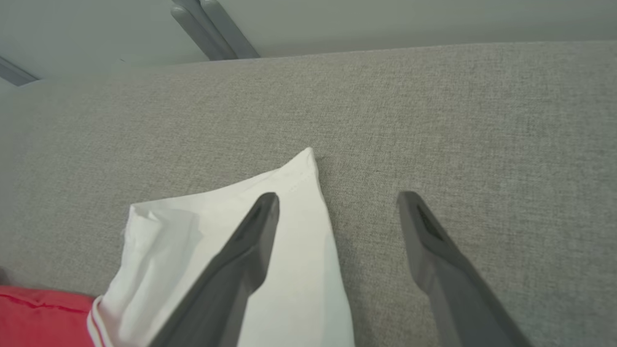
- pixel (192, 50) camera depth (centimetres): 66.4
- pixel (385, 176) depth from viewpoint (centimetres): 15.4
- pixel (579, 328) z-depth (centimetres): 10.0
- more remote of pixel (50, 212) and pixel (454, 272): pixel (50, 212)
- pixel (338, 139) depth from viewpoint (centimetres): 17.5
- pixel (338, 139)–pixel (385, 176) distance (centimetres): 3.8
